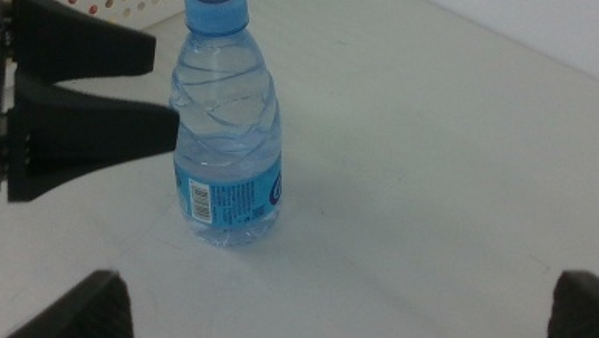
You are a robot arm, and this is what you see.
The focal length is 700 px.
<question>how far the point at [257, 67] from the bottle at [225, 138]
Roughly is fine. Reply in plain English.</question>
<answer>Close to 0.04 m.</answer>
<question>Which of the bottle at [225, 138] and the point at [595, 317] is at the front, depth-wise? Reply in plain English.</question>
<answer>It's the point at [595, 317].</answer>
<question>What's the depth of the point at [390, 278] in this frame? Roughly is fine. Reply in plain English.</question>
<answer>Somewhere near 0.43 m.</answer>
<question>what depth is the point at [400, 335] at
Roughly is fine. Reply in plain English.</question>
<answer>Looks like 0.40 m.</answer>
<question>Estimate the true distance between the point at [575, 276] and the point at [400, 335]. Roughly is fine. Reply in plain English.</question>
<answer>About 0.29 m.</answer>
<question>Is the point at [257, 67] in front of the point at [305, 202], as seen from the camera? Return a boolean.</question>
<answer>true</answer>
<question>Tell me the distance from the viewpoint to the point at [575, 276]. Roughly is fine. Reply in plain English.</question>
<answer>Depth: 0.11 m.</answer>
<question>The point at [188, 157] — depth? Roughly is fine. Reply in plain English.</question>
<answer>Approximately 0.39 m.</answer>
